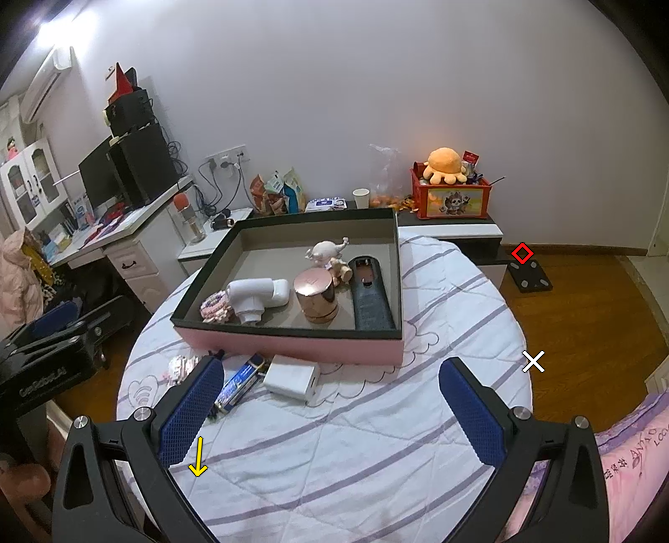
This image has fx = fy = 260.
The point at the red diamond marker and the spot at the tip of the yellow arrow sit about 182 cm from each other.
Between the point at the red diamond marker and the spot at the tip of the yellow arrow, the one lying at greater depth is the point at the red diamond marker.
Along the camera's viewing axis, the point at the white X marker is 84 cm out.
